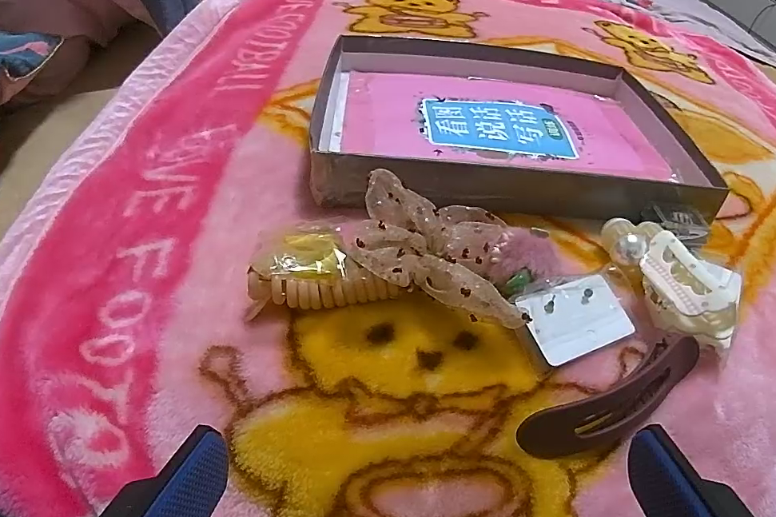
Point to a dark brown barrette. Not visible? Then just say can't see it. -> [610, 401]
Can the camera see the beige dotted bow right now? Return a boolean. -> true
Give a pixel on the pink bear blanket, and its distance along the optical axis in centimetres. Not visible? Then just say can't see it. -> [107, 301], 24 cm
